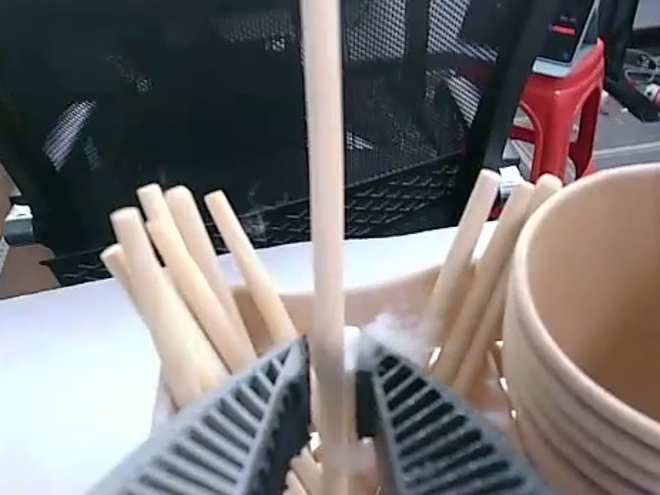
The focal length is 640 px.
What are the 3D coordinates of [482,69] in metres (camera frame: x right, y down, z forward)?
(0.120, -0.140, 0.502)

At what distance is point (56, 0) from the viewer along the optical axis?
0.36m

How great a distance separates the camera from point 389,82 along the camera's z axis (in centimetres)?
47.1

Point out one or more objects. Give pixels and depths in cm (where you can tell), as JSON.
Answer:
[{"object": "black mesh chair", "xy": [248, 56]}, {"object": "red stool", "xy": [568, 99], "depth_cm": 129.1}]

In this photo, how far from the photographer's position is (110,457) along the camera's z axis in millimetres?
291

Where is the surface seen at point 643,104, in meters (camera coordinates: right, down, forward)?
(0.954, -0.434, 1.935)

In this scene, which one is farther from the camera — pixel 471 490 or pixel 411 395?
pixel 411 395

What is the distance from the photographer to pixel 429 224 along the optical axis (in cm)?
62.8

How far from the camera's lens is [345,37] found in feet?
1.36

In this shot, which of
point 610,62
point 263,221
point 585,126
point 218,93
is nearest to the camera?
point 218,93

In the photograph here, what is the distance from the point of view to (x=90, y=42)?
398 millimetres

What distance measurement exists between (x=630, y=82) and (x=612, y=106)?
0.17m

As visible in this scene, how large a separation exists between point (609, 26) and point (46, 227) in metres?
1.99

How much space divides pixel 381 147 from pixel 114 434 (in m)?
0.32

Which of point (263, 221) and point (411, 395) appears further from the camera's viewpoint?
point (263, 221)

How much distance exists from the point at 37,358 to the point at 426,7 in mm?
311

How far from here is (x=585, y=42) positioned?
1.33 m

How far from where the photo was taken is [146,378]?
12.70 inches
